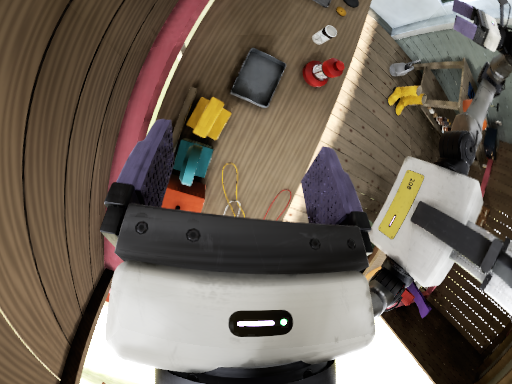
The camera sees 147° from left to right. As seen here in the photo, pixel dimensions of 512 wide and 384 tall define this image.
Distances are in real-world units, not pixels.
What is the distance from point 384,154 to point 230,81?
205.2cm

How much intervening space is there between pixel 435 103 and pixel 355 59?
99.9 cm

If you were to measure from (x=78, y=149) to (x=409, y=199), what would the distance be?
0.866 m

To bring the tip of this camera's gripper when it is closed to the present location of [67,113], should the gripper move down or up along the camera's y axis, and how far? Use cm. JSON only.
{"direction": "up", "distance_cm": 12.4}

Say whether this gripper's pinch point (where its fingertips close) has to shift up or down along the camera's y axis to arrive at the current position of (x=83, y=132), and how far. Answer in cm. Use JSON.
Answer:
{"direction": "up", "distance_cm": 11.1}

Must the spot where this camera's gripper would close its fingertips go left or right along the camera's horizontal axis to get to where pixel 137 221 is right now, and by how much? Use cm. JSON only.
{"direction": "left", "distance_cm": 3.2}

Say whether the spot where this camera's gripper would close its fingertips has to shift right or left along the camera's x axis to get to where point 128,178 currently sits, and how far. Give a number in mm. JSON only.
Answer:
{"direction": "left", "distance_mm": 47}

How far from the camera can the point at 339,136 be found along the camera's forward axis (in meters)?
1.763

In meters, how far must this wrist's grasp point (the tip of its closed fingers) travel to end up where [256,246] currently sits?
0.078

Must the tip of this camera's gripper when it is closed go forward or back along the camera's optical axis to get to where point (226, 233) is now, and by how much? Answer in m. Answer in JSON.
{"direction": "back", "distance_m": 0.064}

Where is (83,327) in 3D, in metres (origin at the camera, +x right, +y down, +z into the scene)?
(-0.594, 0.467, 0.388)

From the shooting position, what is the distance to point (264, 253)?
63 mm

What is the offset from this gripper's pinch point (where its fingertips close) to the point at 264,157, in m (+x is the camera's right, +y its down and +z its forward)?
(0.042, -0.115, 0.675)

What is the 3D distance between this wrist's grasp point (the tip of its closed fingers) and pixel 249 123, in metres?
0.659

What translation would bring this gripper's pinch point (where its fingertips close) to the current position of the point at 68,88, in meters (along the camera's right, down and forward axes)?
(-0.329, -0.160, 0.081)

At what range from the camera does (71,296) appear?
1.182 ft

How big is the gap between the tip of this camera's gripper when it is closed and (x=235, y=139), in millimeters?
653

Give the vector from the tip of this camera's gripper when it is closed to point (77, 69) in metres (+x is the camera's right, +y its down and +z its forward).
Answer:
(-0.316, -0.197, 0.080)

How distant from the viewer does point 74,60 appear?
0.187 m

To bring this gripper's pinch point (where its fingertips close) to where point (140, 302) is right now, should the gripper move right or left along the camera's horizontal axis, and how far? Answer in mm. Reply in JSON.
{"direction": "left", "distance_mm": 25}
